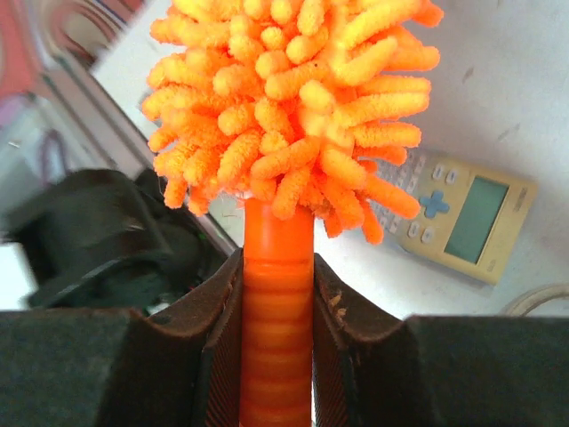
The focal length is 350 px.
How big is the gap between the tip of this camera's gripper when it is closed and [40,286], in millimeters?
139

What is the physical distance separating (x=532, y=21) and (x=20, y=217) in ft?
1.25

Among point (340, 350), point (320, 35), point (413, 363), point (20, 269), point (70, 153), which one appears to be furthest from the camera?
point (70, 153)

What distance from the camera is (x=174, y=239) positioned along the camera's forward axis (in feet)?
0.92

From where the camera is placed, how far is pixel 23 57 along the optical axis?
412 mm

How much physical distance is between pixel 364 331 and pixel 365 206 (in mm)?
54

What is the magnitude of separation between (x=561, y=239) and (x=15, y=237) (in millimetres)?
352

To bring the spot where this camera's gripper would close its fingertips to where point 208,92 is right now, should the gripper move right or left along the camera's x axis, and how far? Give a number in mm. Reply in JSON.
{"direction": "left", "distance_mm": 20}

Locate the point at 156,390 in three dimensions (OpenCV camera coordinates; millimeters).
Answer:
(-17, 23, 47)

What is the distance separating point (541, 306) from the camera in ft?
0.79

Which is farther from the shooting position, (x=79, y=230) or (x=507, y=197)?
(x=507, y=197)

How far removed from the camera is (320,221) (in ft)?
0.98

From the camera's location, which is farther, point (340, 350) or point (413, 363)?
point (340, 350)

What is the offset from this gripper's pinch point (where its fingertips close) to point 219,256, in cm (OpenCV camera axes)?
(-5.7, 1.8, 17.1)

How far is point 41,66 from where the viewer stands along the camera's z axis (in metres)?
0.43

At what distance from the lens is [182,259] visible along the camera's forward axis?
0.935 ft

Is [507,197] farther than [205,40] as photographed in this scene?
Yes

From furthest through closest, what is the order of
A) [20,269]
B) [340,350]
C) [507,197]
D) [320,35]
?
[507,197]
[20,269]
[320,35]
[340,350]

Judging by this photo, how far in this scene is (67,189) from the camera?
0.21 m

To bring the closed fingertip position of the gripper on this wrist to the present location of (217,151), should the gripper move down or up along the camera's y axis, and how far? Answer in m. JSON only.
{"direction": "up", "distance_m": 0.037}

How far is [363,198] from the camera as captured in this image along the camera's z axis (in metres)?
0.11

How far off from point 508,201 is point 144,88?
1.192 feet

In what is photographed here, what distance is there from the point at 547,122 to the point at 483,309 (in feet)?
0.47

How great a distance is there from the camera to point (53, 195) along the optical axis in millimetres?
207

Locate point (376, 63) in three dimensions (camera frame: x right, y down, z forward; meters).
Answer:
(0.026, -0.043, 0.097)

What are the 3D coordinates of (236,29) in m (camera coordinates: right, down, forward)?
(-0.013, -0.053, 0.098)

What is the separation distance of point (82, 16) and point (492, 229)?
0.50 meters
